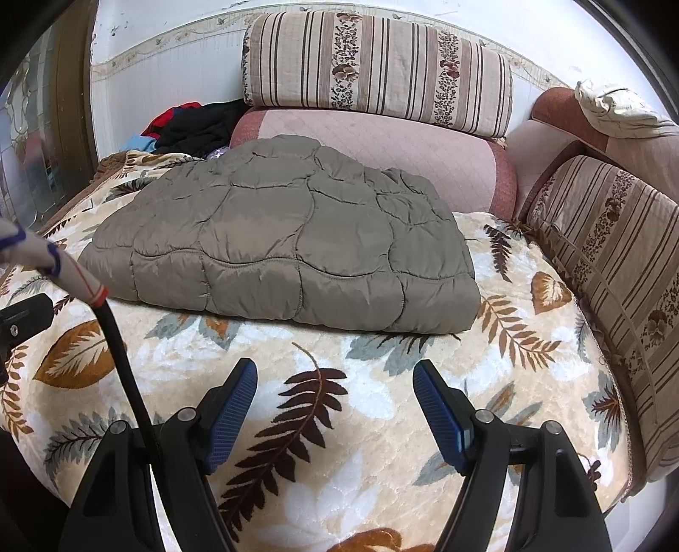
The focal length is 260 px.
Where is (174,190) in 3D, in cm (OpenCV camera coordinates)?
(-24.0, -15.1, 31.3)

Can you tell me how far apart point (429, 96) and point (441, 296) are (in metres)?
0.593

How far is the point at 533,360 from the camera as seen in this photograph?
0.273 metres

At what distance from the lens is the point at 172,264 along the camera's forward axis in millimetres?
224

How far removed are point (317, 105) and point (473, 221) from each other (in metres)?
0.487

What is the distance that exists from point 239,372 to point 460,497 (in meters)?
0.091

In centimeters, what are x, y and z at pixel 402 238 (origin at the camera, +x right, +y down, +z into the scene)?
(7.6, -6.1, 28.6)

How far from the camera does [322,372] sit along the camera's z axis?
0.254 metres

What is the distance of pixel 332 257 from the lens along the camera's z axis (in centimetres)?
24.3

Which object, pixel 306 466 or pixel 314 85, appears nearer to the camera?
pixel 306 466

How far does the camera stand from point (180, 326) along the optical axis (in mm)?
267

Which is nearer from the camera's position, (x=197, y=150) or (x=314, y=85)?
(x=314, y=85)

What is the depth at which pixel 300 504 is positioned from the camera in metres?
0.153

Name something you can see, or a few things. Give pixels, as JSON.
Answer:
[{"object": "cable", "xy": [114, 339]}]

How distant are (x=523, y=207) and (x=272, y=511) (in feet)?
2.765

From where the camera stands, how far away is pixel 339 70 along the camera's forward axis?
0.473m

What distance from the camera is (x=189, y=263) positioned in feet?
0.742

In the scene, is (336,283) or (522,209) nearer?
(336,283)
